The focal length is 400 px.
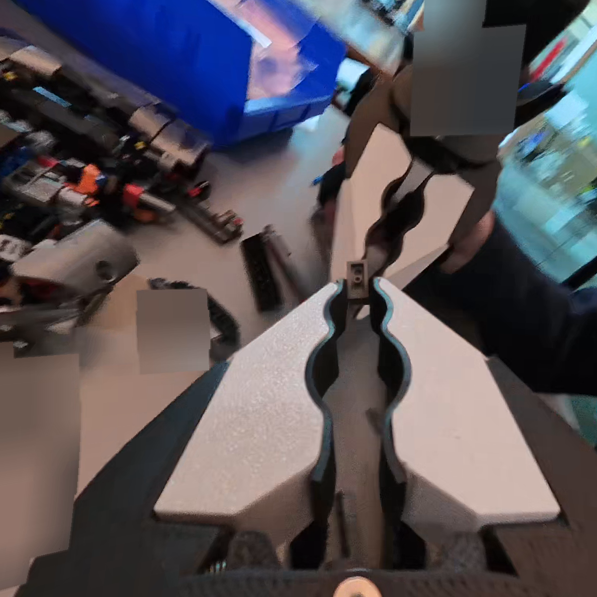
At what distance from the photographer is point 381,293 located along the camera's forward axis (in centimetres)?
11.9

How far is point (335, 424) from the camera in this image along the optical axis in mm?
236

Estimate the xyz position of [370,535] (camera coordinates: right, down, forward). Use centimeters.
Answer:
(3.8, 12.3, 19.7)

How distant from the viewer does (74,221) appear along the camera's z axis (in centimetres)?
20.3

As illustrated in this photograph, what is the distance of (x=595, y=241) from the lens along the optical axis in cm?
373.2

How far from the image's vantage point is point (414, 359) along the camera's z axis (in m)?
0.091

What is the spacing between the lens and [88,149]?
9.81 inches

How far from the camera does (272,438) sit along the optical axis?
0.075 m

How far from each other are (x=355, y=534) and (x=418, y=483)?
0.497 feet

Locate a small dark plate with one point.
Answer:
(356,274)

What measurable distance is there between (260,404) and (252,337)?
171mm

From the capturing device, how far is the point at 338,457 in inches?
8.69

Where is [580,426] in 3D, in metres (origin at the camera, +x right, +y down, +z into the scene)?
(1.192, 0.544, 1.500)
